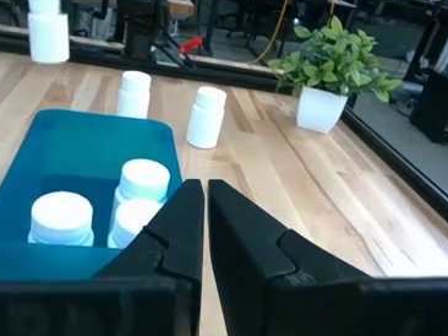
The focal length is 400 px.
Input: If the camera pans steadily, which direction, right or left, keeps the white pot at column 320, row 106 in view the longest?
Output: right
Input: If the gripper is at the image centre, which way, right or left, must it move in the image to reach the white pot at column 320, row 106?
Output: right
